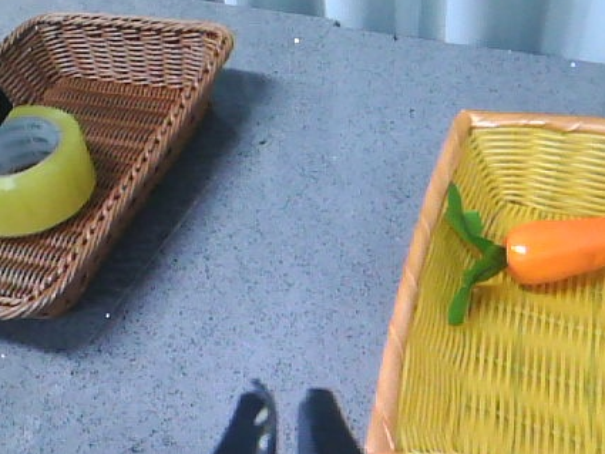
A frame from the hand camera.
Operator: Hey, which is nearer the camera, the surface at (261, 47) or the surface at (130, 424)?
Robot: the surface at (130, 424)
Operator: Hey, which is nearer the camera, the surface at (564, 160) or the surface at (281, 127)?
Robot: the surface at (564, 160)
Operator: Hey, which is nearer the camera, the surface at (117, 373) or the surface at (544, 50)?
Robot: the surface at (117, 373)
